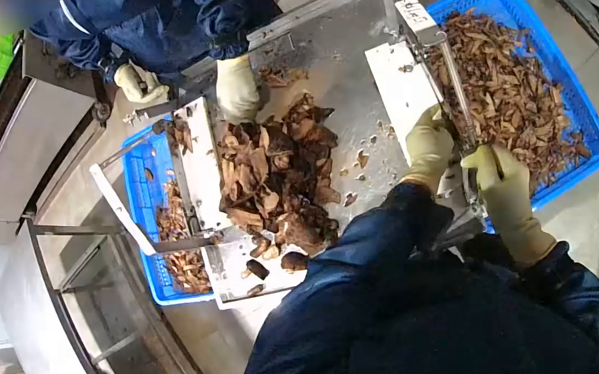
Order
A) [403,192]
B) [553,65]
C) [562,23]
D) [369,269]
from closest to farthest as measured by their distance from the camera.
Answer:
[369,269] → [403,192] → [553,65] → [562,23]

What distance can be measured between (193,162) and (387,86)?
0.496 metres

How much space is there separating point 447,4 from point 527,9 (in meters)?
0.244

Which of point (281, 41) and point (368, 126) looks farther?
point (281, 41)

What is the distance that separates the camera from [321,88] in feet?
2.319

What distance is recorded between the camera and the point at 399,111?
0.621 meters

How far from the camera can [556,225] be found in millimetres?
1228

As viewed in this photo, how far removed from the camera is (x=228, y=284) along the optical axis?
2.529 ft

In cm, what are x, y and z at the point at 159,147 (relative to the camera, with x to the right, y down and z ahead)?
(-56.2, -14.0, 126.6)

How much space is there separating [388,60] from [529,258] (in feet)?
1.544

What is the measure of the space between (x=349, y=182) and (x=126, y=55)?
2.049ft

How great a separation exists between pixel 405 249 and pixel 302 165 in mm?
314

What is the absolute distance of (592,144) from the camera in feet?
2.141

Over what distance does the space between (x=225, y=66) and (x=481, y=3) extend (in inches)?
29.94

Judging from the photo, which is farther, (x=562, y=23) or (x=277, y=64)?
(x=562, y=23)

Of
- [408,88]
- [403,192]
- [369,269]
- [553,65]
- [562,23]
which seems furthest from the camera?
[562,23]

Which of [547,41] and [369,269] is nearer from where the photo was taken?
[369,269]

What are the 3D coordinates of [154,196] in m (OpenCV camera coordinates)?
(-0.553, 0.054, 1.215)

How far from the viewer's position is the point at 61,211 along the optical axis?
2.398 meters

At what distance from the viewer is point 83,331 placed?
2.506 metres

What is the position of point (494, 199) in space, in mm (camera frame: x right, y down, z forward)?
(240, 24, 373)

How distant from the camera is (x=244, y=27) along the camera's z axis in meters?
0.601

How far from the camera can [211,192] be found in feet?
2.581
